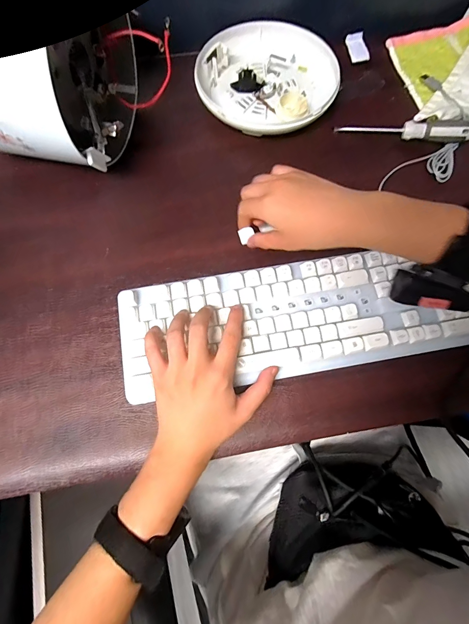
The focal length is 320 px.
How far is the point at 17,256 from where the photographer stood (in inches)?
15.37

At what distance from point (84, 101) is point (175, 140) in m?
0.12

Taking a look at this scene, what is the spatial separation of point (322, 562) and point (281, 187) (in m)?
0.37

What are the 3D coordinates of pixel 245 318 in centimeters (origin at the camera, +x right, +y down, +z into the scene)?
(1.3, 0.7, 35.1)

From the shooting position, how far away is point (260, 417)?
1.113 ft

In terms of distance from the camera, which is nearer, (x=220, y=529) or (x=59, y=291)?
(x=59, y=291)

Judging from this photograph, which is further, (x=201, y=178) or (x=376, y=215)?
(x=201, y=178)

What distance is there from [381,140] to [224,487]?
0.57 meters

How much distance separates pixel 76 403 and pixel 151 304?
0.13 meters

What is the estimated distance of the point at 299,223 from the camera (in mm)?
300

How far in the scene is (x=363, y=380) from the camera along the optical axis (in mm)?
369

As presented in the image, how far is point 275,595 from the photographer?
0.34m

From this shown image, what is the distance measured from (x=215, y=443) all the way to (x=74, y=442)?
149 mm

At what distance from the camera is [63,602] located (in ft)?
0.80

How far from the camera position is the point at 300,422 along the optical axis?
342mm

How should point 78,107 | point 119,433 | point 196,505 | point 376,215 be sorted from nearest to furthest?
1. point 376,215
2. point 119,433
3. point 78,107
4. point 196,505

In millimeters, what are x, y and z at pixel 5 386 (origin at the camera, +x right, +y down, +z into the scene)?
(-248, 81, 350)

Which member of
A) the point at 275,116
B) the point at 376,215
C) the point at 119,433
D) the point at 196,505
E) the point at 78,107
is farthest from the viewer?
the point at 196,505

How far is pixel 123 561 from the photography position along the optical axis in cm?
25.5

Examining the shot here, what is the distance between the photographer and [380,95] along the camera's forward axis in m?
0.48

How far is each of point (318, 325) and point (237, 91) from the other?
371 millimetres

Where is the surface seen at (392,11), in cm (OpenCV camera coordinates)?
(27.6, -52.6, 56.2)
